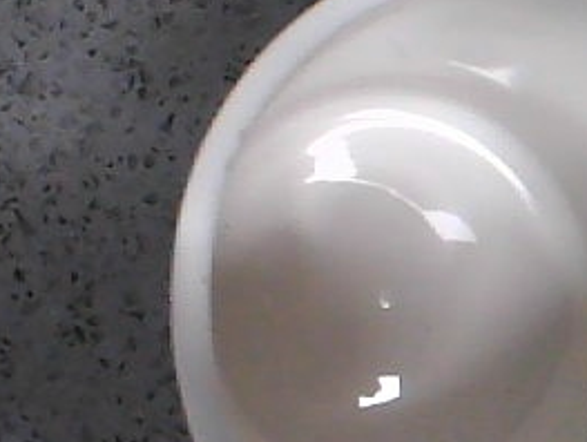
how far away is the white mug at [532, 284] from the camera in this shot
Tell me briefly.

Approximately 9.0 in.

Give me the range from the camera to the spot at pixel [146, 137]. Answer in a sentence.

That's 8.7 in.

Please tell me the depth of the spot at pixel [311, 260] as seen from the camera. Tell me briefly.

Estimated at 8.8 in.

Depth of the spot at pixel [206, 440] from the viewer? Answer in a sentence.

Its depth is about 5.4 in.

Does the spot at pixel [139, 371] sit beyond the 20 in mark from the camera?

no

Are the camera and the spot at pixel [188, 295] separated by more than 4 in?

yes

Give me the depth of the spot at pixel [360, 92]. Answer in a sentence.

It's roughly 8.5 in from the lens.

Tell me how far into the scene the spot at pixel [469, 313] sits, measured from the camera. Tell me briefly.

Somewhere near 9.0 in.

